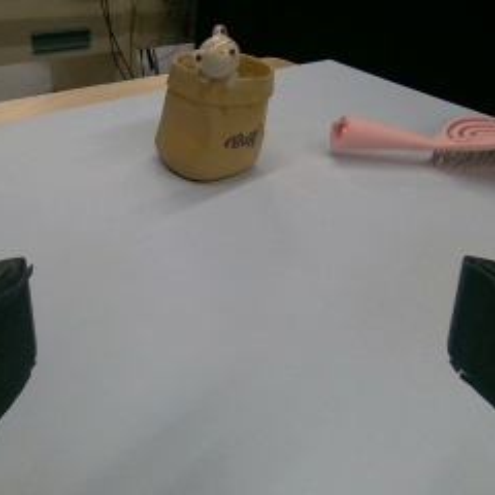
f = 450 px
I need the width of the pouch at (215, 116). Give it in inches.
Approx. 2.9 in.
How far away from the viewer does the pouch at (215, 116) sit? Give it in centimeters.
Approx. 30.9 cm.
